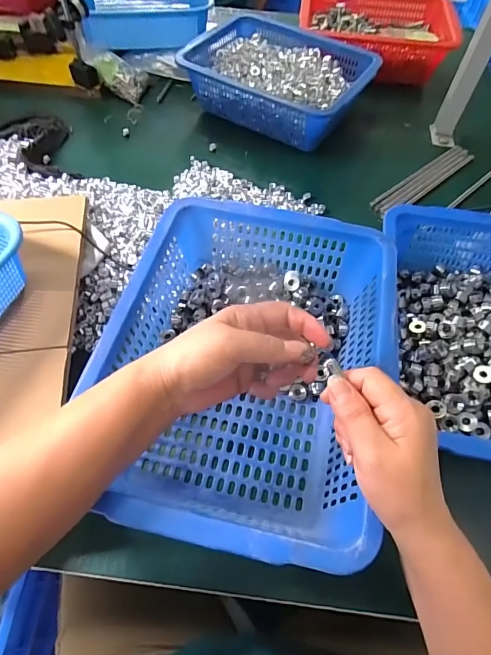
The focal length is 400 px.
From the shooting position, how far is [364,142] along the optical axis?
0.737 meters

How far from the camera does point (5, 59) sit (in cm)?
81.0

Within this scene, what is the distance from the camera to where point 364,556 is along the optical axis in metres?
0.289

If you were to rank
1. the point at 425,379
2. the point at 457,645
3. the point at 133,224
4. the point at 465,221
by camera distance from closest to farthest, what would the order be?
1. the point at 457,645
2. the point at 425,379
3. the point at 465,221
4. the point at 133,224

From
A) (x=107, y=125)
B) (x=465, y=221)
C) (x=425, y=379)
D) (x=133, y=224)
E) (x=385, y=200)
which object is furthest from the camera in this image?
(x=107, y=125)

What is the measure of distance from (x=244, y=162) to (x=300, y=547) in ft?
2.087

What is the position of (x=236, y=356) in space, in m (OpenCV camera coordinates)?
(-0.006, 0.021, 0.289)

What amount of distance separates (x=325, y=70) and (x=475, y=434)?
2.140ft

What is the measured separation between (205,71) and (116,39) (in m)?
0.249

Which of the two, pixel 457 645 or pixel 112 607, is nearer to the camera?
pixel 457 645

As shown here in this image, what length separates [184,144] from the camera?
0.747 meters

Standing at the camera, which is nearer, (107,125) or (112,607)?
(112,607)

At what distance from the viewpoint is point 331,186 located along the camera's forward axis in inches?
26.42

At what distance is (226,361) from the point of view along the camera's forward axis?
0.951ft

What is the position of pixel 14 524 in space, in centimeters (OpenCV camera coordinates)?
(-14.7, 12.6, 25.6)

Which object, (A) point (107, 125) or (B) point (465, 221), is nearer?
(B) point (465, 221)

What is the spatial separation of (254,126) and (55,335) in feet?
1.725

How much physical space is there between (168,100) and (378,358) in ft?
2.254

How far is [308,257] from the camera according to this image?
505mm

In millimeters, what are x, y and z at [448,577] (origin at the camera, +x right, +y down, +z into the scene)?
(132, 163, 262)

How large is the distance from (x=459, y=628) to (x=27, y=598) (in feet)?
2.477

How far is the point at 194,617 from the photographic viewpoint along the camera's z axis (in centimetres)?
55.4

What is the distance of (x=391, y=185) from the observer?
672 millimetres
